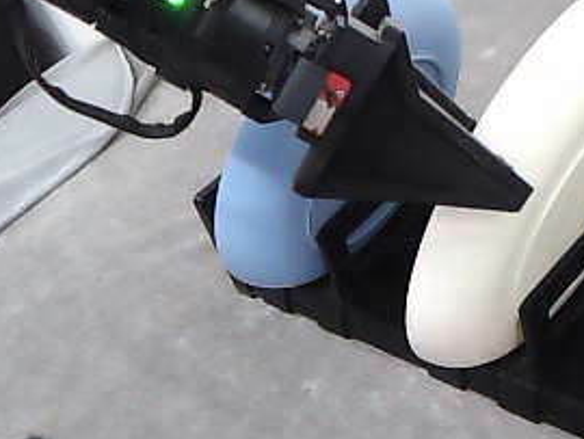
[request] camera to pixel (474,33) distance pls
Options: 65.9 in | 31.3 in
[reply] 31.3 in
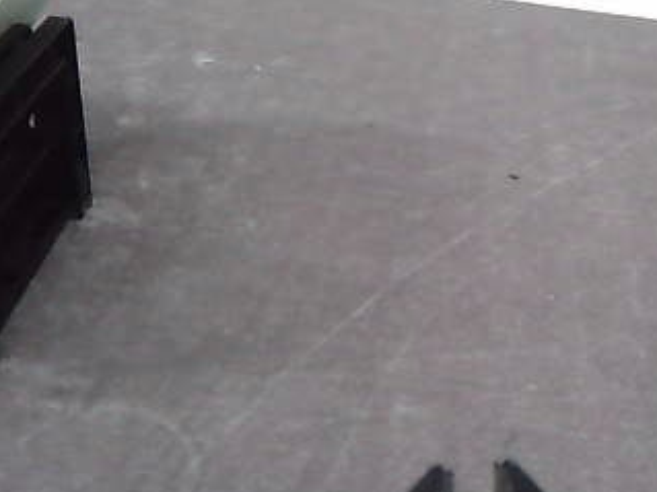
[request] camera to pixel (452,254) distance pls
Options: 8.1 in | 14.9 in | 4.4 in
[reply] 14.9 in
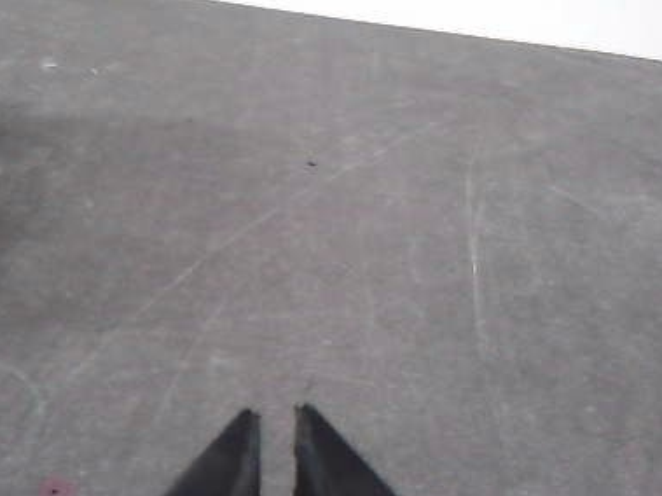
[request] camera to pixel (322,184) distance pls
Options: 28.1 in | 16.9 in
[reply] 16.9 in
